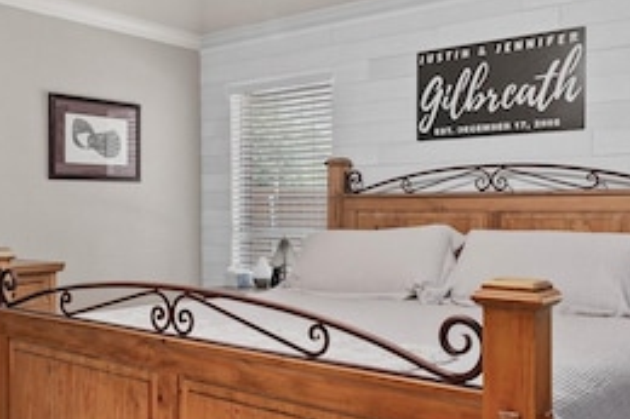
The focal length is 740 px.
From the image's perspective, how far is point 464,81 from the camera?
3928mm

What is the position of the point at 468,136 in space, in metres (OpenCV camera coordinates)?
(0.81, -0.38, 3.92)

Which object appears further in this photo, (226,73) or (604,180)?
(226,73)

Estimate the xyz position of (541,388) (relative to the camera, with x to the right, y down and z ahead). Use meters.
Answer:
(0.42, 0.33, 1.40)

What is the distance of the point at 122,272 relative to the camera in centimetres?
459

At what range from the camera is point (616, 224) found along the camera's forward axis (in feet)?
11.2

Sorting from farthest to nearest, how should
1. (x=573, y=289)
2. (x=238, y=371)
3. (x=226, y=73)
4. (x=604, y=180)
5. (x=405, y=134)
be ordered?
(x=226, y=73) → (x=405, y=134) → (x=604, y=180) → (x=573, y=289) → (x=238, y=371)

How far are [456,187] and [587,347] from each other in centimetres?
183

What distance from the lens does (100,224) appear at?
446cm

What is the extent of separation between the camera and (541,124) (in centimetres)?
369

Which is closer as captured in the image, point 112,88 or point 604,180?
point 604,180

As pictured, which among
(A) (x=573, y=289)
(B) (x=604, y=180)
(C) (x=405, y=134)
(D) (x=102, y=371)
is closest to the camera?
(D) (x=102, y=371)

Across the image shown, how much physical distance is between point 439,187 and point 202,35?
81.9 inches

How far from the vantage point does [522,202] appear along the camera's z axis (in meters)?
3.65

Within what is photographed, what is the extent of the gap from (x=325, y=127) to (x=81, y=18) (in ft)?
5.20

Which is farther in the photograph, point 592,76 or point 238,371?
point 592,76

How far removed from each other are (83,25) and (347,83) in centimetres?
160

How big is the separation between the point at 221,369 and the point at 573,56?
8.31 ft

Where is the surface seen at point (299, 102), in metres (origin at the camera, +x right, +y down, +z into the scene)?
(-0.10, -0.67, 4.68)

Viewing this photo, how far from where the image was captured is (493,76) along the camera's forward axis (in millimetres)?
3838

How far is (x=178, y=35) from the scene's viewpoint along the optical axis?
4910 millimetres

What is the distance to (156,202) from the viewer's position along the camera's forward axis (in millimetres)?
4800

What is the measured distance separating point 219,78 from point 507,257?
2631 mm
